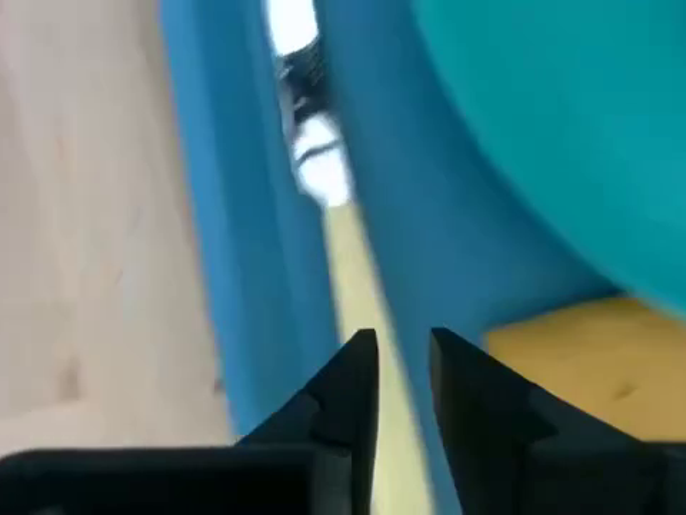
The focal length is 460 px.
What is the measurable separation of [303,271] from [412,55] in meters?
0.07

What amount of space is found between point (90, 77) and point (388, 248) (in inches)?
4.31

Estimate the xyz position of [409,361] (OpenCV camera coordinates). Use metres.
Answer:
(0.021, 0.032, 0.143)

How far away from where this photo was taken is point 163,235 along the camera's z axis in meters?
0.15

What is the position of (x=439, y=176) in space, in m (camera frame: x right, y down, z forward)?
(0.030, -0.025, 0.141)

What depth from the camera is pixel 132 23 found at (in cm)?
14.9

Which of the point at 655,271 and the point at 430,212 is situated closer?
the point at 655,271

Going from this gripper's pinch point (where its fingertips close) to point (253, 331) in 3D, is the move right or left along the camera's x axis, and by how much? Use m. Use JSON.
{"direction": "left", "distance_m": 0.038}

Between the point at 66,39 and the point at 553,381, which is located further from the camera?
the point at 66,39

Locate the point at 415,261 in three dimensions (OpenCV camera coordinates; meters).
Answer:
(0.022, 0.001, 0.142)

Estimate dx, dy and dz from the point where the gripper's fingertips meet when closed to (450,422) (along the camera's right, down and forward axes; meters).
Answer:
(0.008, 0.011, -0.022)

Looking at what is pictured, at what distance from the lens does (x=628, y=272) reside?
106 mm

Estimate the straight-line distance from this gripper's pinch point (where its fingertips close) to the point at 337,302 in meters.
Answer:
0.04

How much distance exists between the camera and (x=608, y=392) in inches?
4.99

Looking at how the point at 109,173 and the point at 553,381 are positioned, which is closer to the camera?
the point at 553,381

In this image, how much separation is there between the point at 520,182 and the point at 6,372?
16.9cm

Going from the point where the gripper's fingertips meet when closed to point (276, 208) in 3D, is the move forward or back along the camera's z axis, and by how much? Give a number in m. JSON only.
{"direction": "forward", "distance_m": 0.033}

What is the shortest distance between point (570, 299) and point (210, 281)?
107mm

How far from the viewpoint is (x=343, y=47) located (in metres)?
0.14

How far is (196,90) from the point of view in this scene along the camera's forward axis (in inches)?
5.00

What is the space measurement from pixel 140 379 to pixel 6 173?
0.263 feet

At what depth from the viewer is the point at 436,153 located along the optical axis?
0.14 metres

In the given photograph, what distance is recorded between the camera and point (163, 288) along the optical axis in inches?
5.88

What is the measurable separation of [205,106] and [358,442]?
0.10 metres

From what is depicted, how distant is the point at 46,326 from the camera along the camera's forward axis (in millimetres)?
152
